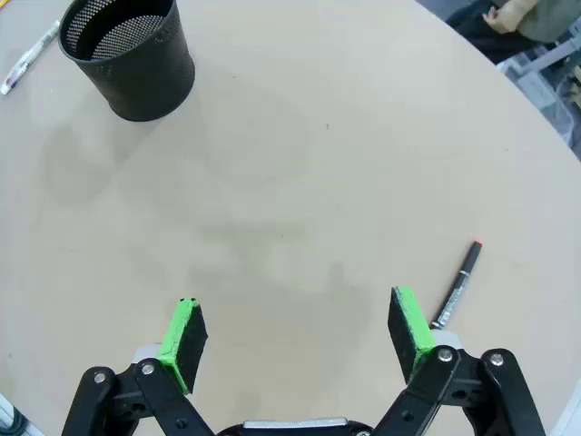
Checking: how far is the point at (37, 355) from my camera right now, in mm? Return JSON.
Answer:
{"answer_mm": 209}
The dark pen located at (457, 284): less than 100 mm from camera? Return JSON.
Answer:
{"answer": false}
Can you measure the point at (344, 230) to the dark pen located at (457, 284), in mm? Return JSON.
Answer:
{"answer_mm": 114}
